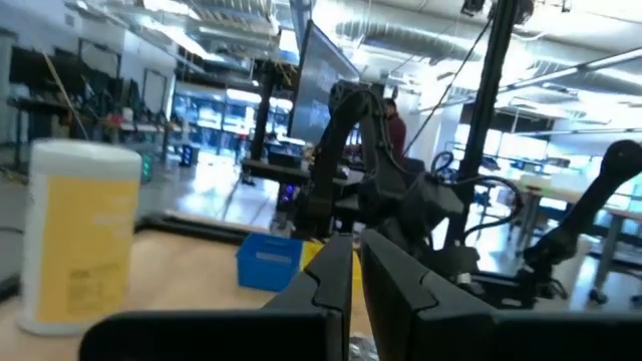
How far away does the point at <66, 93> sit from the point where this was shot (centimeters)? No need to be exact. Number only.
405
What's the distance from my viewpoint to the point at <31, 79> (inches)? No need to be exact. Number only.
152
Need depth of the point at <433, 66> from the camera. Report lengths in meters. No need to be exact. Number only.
4.64
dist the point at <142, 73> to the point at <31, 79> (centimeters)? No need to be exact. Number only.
129
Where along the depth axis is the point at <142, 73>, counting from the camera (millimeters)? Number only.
4765
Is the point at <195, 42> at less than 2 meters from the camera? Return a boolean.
False
